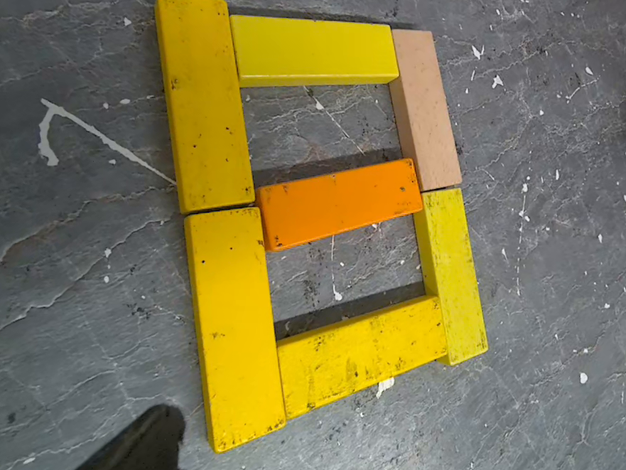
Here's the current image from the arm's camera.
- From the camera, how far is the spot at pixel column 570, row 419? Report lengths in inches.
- 11.9 in
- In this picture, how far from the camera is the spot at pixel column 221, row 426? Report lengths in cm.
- 21.4 cm
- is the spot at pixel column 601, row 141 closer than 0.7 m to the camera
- yes
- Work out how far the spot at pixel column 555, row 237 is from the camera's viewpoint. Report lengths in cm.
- 31.2 cm
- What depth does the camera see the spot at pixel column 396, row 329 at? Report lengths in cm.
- 24.6 cm
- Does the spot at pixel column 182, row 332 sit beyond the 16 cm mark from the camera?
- yes
